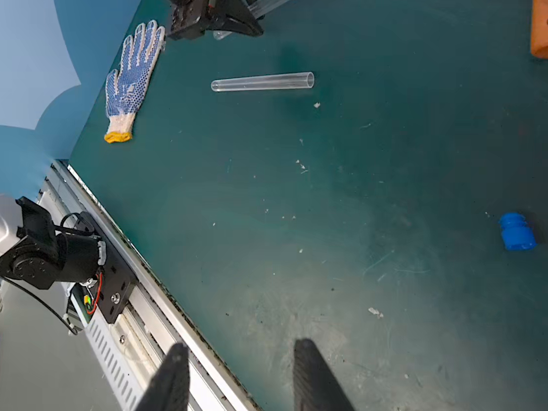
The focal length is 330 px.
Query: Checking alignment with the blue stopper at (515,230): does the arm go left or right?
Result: Right.
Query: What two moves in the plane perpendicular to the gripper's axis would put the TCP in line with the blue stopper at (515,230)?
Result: Right 17.9 cm, then down 3.7 cm.
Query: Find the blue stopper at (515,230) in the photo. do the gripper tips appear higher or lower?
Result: Lower.
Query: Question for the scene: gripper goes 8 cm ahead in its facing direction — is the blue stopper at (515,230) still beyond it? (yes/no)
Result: Yes.
